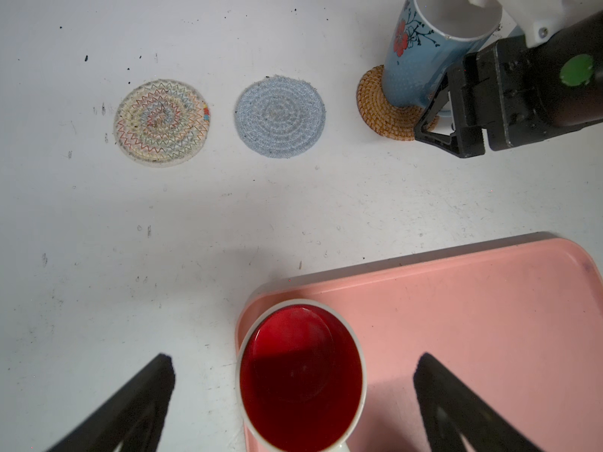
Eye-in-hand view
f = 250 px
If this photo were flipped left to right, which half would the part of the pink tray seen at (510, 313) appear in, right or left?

left

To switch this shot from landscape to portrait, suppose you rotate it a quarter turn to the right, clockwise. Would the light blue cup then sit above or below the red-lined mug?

below

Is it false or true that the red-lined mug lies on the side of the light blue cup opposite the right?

true

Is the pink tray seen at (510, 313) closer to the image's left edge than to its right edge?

no

